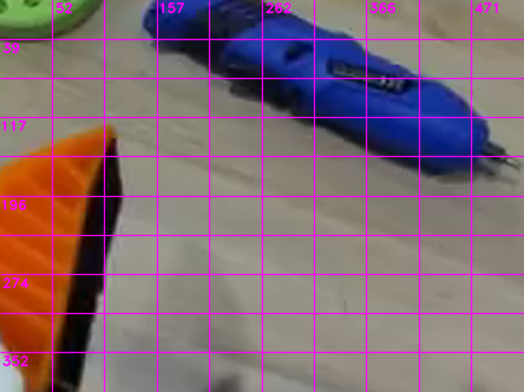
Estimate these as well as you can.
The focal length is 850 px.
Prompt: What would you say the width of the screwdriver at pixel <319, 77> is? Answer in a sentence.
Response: It's about 0.052 m across.

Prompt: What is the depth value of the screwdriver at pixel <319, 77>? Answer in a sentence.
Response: The screwdriver at pixel <319, 77> sits about 0.460 m away.

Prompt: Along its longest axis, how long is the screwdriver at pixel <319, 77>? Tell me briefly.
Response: Best guess, 0.225 m.

